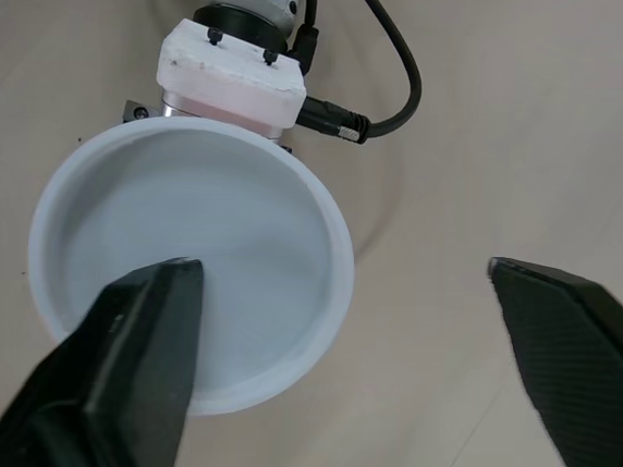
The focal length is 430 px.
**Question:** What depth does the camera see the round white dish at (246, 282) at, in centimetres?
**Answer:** Around 10.1 cm.

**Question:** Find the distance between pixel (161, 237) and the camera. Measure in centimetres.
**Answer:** Around 9.9 cm.

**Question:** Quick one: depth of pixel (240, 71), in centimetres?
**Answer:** Around 11.3 cm.

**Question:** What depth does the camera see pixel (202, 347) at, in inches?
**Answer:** Around 4.0 in.

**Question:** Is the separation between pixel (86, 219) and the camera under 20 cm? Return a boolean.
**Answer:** True

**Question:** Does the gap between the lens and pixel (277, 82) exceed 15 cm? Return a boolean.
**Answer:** False

